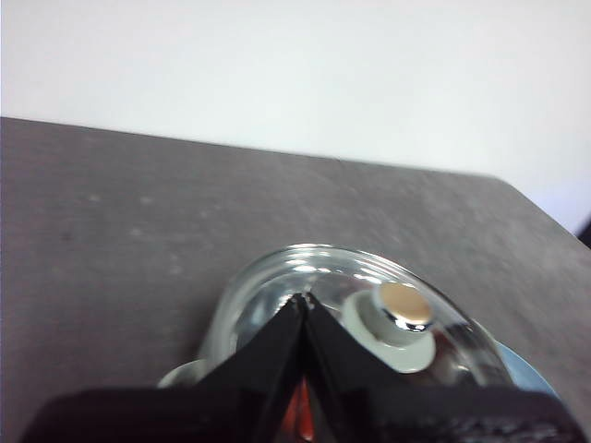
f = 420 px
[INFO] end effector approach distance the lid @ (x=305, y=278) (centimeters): 21.9
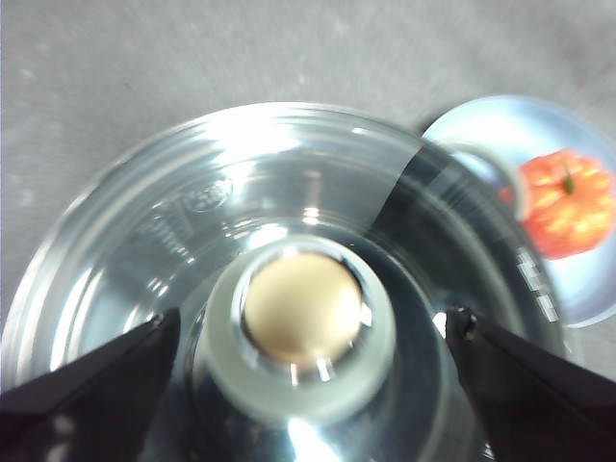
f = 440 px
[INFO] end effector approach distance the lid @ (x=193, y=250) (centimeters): 11.4
